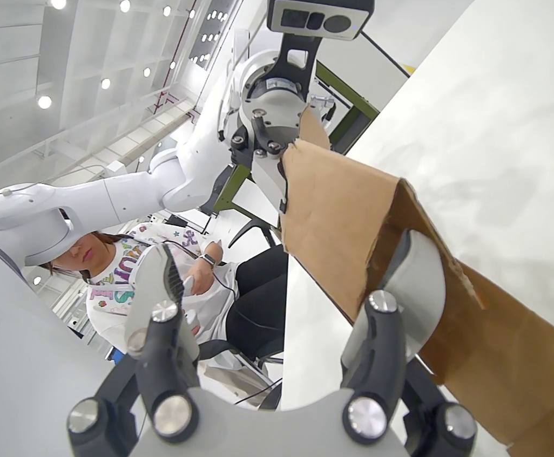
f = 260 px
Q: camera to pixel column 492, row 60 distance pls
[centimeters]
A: 29.2 cm
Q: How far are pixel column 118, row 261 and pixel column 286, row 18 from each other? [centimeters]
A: 82.5 cm
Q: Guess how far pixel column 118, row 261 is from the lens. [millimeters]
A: 786 mm
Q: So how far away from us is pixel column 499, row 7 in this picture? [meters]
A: 0.315 m
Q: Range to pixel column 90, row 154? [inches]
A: 181.8 in
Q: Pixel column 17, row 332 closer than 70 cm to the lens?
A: yes
